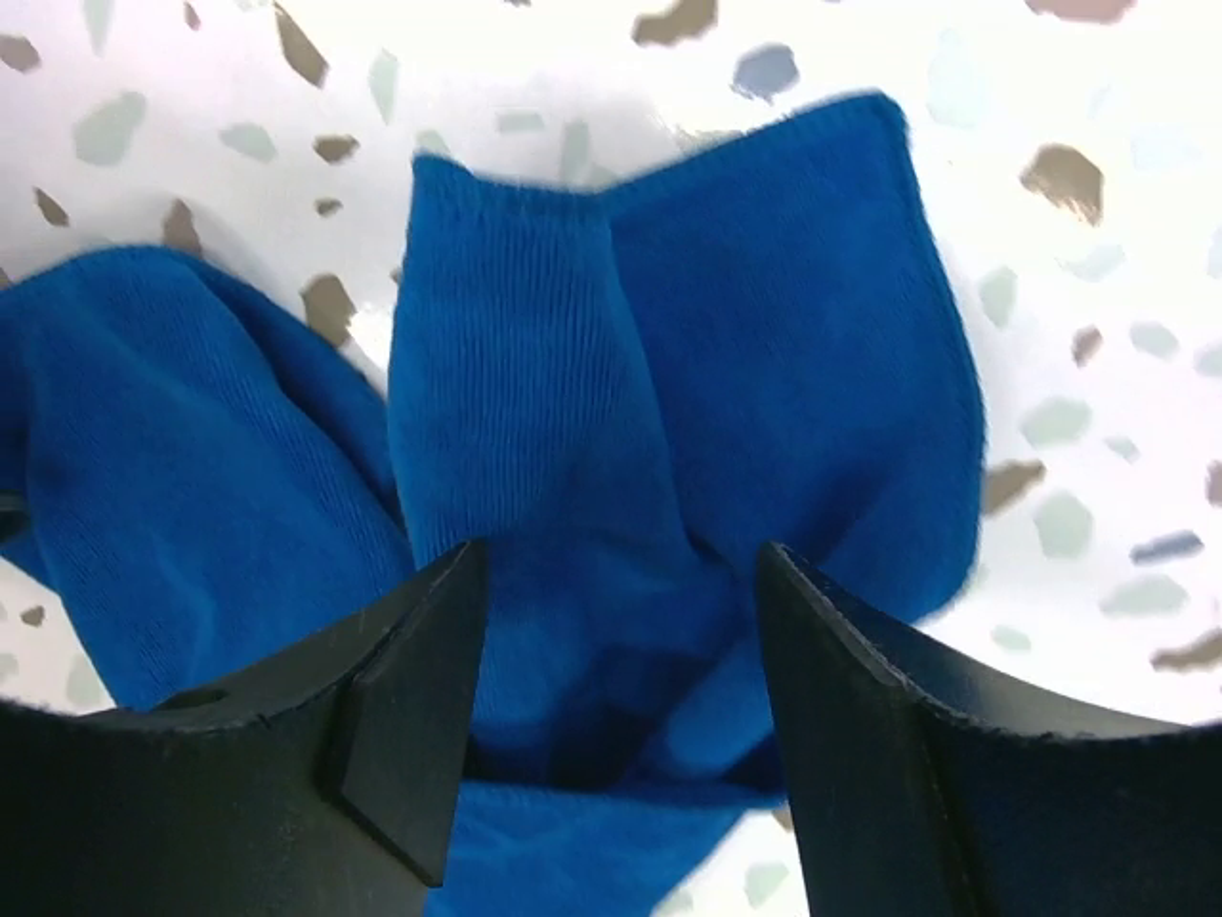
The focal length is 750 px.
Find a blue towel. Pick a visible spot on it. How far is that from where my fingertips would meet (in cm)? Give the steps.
Where the fingertips would meet: pixel (619, 560), depth ≈ 14.9 cm
Blue towel: pixel (684, 367), depth ≈ 18.0 cm
Forward = object depth − fingertip depth = 18.0 − 14.9 = 3.1 cm
Right of the fingertips ≈ 1.5 cm
Down from the fingertips ≈ -4.2 cm
Total distance = √(forward² + right² + down²) = √(3.1² + 1.5² + (-4.2)²) = 5.4 cm
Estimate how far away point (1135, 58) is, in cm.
15.4
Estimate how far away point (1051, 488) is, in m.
0.188
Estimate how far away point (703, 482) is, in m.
0.185
